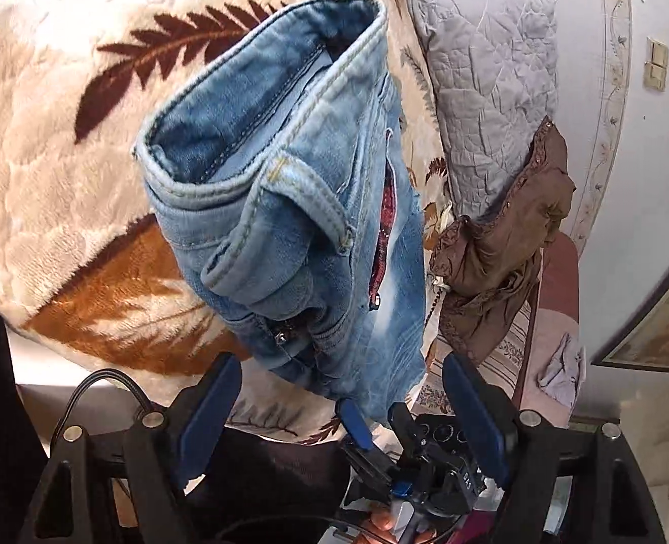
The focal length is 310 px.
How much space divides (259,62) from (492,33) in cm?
48.6

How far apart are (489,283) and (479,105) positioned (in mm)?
418

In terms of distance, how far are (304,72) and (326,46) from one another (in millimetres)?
29

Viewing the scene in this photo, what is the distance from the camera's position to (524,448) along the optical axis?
0.06m

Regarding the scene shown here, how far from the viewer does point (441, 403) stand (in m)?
0.74

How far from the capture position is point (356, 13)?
138 mm

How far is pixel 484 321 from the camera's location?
30.87 inches

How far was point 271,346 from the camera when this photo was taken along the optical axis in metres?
0.18

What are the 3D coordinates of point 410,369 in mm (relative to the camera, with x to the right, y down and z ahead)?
(126, 162, 492)

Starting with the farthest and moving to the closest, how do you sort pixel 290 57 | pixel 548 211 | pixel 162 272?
pixel 548 211 → pixel 290 57 → pixel 162 272

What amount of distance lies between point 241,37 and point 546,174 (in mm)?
726

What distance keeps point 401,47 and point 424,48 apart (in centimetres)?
13.4

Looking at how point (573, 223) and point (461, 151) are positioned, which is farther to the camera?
point (573, 223)

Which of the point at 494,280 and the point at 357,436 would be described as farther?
the point at 494,280

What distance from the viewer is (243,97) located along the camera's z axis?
12.9 cm

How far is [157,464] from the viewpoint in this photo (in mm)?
55

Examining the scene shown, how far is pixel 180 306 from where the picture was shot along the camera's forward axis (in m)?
0.14

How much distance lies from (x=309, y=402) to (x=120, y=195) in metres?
0.24

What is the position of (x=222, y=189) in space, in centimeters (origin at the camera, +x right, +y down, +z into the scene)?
(-3.7, -2.7, 9.6)

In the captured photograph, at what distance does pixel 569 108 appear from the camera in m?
0.69

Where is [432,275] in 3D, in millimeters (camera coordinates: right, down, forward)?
(220, 9, 676)

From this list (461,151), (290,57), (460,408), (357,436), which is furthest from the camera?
(461,151)
